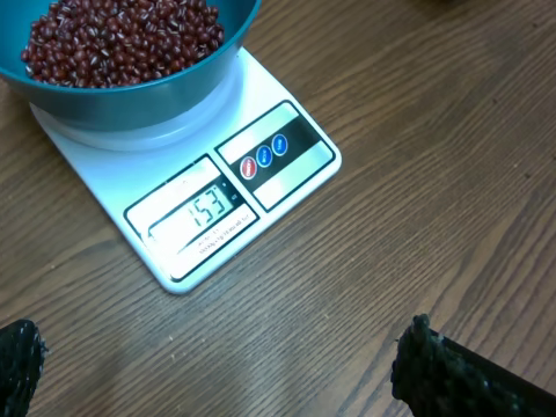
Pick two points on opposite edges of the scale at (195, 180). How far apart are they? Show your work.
Physical size ≈ 15.0 cm
Edge pixels: (102, 205), (272, 76)
Size in the image = √((272 - 102)² + (205 - 76)²) = 213 px
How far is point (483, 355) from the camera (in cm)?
23.6
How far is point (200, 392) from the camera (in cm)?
21.7
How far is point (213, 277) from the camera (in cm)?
24.1
